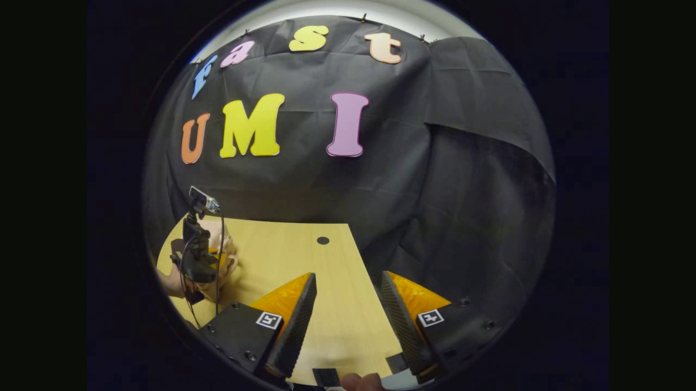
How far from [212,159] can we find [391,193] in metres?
0.96

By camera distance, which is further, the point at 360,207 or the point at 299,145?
the point at 360,207

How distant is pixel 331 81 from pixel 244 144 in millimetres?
512

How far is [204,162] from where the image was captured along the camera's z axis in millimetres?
654

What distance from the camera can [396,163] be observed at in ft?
2.84

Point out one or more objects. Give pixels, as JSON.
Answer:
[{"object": "table", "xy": [288, 254]}]

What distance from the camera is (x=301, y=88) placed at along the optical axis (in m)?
0.59

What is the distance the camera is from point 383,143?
0.80 m

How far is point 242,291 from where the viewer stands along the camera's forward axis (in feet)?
1.48

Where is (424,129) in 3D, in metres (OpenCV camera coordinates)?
(0.434, -0.505, 0.803)

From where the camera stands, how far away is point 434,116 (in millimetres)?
731

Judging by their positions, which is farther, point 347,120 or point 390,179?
point 390,179

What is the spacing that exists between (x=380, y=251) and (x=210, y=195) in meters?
1.08

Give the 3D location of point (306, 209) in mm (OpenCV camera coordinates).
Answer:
(-193, -13, 892)

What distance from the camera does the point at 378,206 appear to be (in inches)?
37.81

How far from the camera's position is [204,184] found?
703mm

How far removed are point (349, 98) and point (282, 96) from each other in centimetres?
29.9
